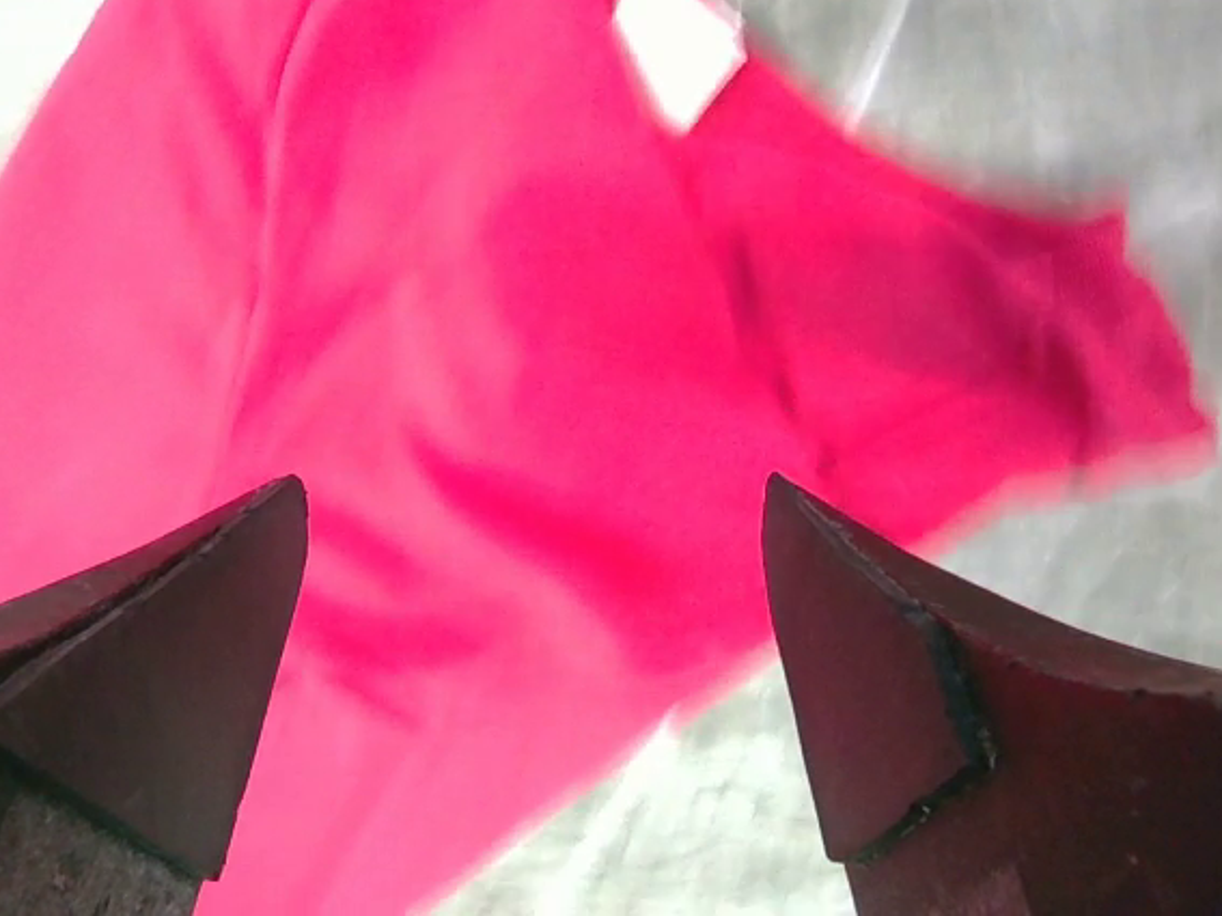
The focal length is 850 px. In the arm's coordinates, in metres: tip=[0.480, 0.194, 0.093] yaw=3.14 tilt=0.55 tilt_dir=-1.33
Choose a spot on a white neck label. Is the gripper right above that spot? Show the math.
White neck label: pixel (677, 33)
Spot straight below the gripper: (578, 385)
Gap right in the picture ≈ 0.021 m
Gap up in the picture ≈ 0.079 m
Picture right, in the arm's axes = (cos(yaw), sin(yaw)) = (cos(3.14), sin(3.14)) = (-1.000, 0.002)
Picture up, in the arm's axes = (-sin(yaw), cos(yaw)) = (-0.002, -1.000)
Move = gap right × picture right + gap up × picture up = 0.021 × (-1.000, 0.002) + 0.079 × (-0.002, -1.000) = (-0.021, -0.079) m
Goal = tip + move = (0.480, 0.194) + (-0.021, -0.079) = (0.459, 0.115) m
Distance to move = √((-0.021)² + (-0.079)²) = 0.082 m
Lined up (within 0.02 m)? 0.082 ≥ 0.02, so no
